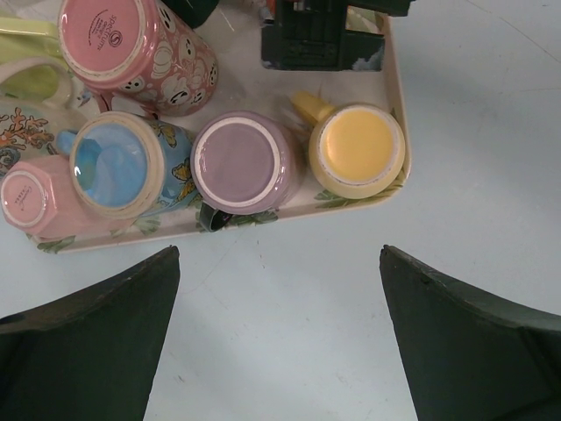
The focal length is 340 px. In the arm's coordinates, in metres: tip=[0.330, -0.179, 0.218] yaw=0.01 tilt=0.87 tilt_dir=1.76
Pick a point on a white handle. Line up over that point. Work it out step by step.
White handle: at (22, 63)
Going straight down, the gripper lands at: (325, 224)
Gap right in the image ≈ -0.277 m
Gap up in the image ≈ 0.157 m
Image right, in the arm's axes = (cos(yaw), sin(yaw)) = (cos(0.01), sin(0.01)) = (1.000, 0.010)
Image up, in the arm's axes = (-sin(yaw), cos(yaw)) = (-0.010, 1.000)
Move = gap right * image right + gap up * image up = -0.277 * (1.000, 0.010) + 0.157 * (-0.010, 1.000) = (-0.279, 0.154) m
New position = tip + move = (0.330, -0.179) + (-0.279, 0.154) = (0.051, -0.025) m
Distance to move = sqrt((-0.279)^2 + 0.154^2) = 0.319 m
Lined up to begin with (within 0.02 m)? 0.319 >= 0.02, so no
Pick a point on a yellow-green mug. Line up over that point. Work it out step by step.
Yellow-green mug: at (357, 140)
Going straight down, the gripper lands at: (325, 224)
Gap right in the image ≈ 0.034 m
Gap up in the image ≈ 0.065 m
Image right, in the arm's axes = (cos(yaw), sin(yaw)) = (cos(0.01), sin(0.01)) = (1.000, 0.010)
Image up, in the arm's axes = (-sin(yaw), cos(yaw)) = (-0.010, 1.000)
Move = gap right * image right + gap up * image up = 0.034 * (1.000, 0.010) + 0.065 * (-0.010, 1.000) = (0.033, 0.065) m
New position = tip + move = (0.330, -0.179) + (0.033, 0.065) = (0.363, -0.114) m
Distance to move = sqrt(0.033^2 + 0.065^2) = 0.073 m
Lined up to begin with (within 0.02 m)? 0.073 >= 0.02, so no
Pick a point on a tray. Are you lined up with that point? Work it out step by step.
Tray: at (248, 87)
Going straight down, the gripper lands at: (325, 224)
Gap right in the image ≈ -0.076 m
Gap up in the image ≈ 0.141 m
Image right, in the arm's axes = (cos(yaw), sin(yaw)) = (cos(0.01), sin(0.01)) = (1.000, 0.010)
Image up, in the arm's axes = (-sin(yaw), cos(yaw)) = (-0.010, 1.000)
Move = gap right * image right + gap up * image up = -0.076 * (1.000, 0.010) + 0.141 * (-0.010, 1.000) = (-0.077, 0.140) m
New position = tip + move = (0.330, -0.179) + (-0.077, 0.140) = (0.253, -0.039) m
Distance to move = sqrt((-0.077)^2 + 0.140^2) = 0.160 m
Lined up (within 0.02 m)? 0.160 >= 0.02, so no
